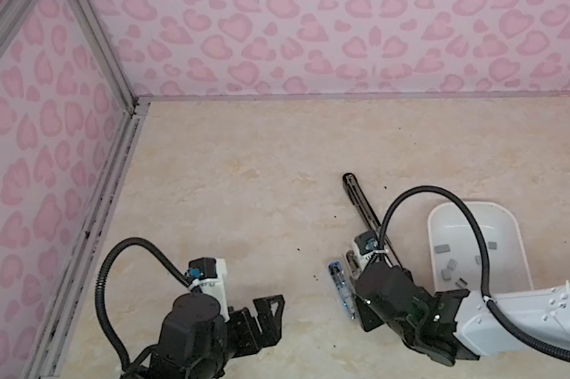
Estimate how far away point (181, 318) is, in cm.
60.1
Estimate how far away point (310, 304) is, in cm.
91.4
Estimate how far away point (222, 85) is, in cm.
125.1
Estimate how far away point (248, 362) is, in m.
0.850
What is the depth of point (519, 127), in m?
1.180
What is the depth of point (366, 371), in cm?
84.1
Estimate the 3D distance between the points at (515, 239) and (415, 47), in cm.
48.0
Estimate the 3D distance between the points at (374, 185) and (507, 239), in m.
0.282
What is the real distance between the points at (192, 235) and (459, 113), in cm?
64.7
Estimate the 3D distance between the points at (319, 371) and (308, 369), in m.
0.017
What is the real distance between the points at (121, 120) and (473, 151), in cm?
83.8
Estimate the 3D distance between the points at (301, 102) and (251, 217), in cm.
32.7
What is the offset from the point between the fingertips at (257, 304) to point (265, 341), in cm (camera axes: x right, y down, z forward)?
2.8, 2.3, -9.1
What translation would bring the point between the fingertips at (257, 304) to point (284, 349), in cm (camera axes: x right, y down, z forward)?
3.8, 8.8, 4.6
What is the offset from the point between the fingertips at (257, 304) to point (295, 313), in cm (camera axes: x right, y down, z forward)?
5.2, 4.3, 8.9
